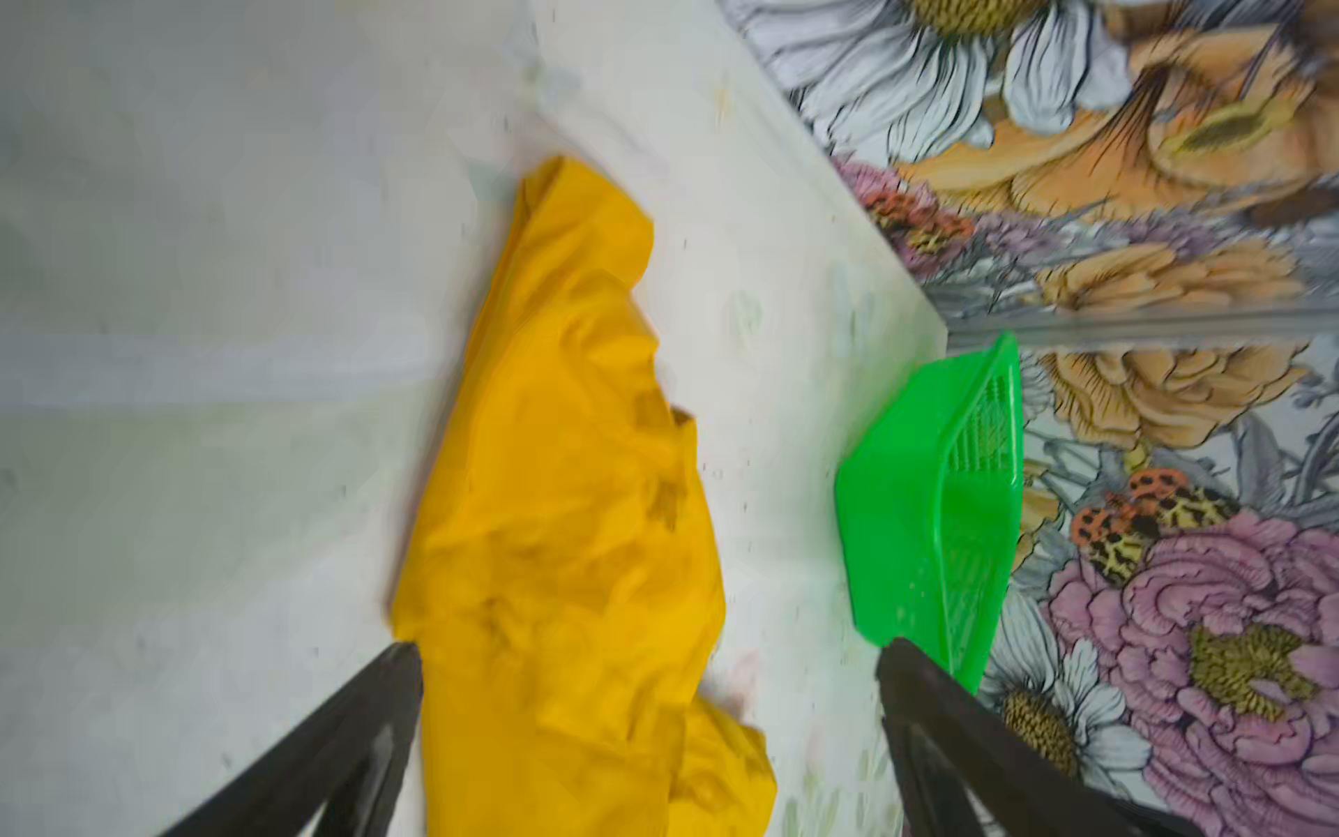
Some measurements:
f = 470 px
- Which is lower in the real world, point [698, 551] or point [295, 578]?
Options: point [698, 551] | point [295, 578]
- point [295, 578]
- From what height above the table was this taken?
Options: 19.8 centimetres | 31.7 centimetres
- 19.8 centimetres
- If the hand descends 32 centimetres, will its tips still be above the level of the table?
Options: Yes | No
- No
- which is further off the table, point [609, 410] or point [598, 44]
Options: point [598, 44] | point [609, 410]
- point [609, 410]
